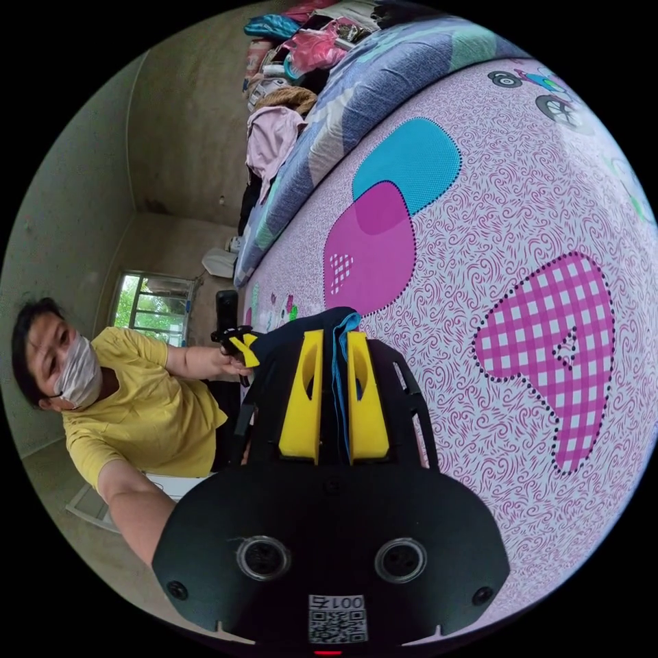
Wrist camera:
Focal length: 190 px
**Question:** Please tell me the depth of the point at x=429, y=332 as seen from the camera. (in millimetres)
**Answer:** 164 millimetres

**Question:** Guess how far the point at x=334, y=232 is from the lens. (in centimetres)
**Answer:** 31.9 centimetres

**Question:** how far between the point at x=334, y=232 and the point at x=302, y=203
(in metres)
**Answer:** 0.245 metres

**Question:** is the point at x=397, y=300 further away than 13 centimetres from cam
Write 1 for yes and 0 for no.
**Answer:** 1

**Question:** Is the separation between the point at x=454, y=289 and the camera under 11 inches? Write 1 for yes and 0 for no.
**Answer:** 1

